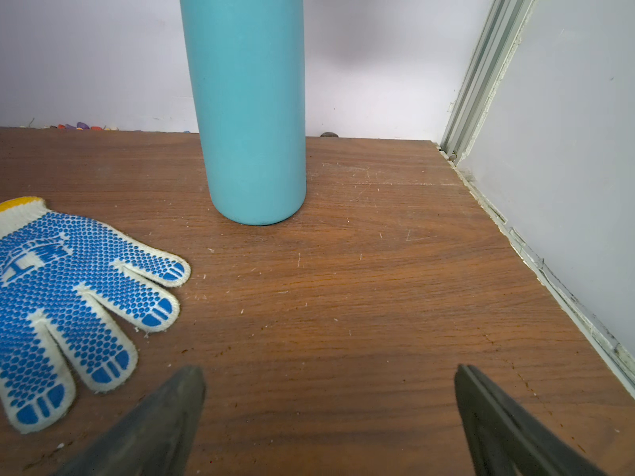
Input: What distance is there between the spot at (125, 284) and the blue-dotted work glove @ (37, 297)?
A: 9.7 cm
B: 5.3 cm
Output: B
Input: Distance from camera to the spot at (417, 51) minus distance to the teal vase @ (251, 123): what is it?
A: 18.8 cm
B: 35.0 cm
C: 65.3 cm
D: 10.1 cm
Output: A
Input: Which is more close to camera, the spot at (18, 90) or the blue-dotted work glove @ (37, 297)?
A: the blue-dotted work glove @ (37, 297)
B: the spot at (18, 90)
Output: A
Input: Looking at this photo, is the spot at (280, 215) or the spot at (125, 284) farther from where the picture was taken?
A: the spot at (280, 215)
B: the spot at (125, 284)
Output: A
Input: What is the distance between the camera and the spot at (519, 440)?
A: 3.7 cm
B: 12.8 cm
C: 6.9 cm
D: 24.0 cm
Output: C
Input: So how far is the teal vase @ (251, 123) from the spot at (417, 51)?
A: 19.7 cm
B: 32.8 cm
C: 7.1 cm
D: 11.8 cm
Output: B
